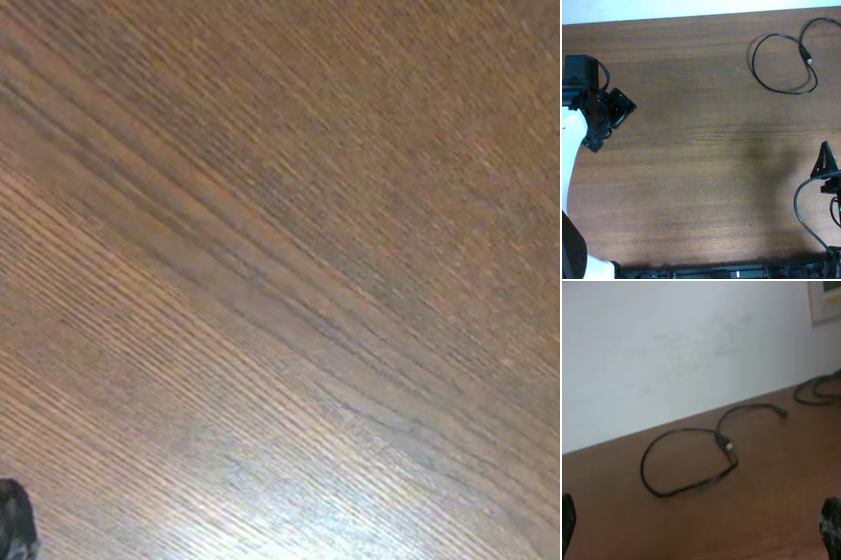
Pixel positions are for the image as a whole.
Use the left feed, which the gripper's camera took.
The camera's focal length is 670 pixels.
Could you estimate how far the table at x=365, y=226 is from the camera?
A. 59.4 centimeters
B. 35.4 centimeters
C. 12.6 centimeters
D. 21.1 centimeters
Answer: D
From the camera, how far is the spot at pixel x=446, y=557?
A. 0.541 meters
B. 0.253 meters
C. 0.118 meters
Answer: B
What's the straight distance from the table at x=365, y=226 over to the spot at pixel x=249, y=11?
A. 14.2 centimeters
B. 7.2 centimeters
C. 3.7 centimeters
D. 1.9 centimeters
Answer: B
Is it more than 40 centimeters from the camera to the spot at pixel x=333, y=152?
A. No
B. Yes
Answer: A
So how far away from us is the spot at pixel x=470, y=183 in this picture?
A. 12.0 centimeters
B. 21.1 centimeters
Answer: B
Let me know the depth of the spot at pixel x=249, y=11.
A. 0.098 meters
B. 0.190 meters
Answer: B
